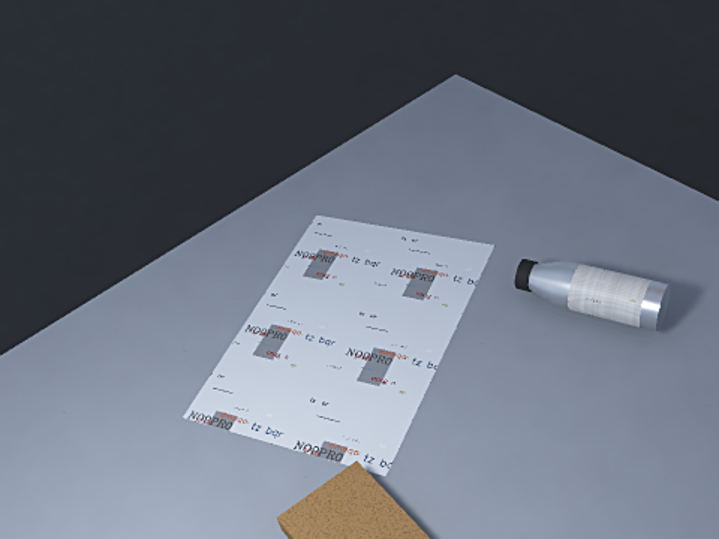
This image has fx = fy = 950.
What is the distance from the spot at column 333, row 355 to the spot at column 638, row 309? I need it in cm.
28.6 cm.
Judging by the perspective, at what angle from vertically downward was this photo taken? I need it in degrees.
47°.
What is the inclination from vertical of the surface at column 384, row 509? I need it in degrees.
90°.
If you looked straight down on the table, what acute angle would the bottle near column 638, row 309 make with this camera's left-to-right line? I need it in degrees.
28°.
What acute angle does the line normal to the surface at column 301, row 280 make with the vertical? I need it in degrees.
0°.
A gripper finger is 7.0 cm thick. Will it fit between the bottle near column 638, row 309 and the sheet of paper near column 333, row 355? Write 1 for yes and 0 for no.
0
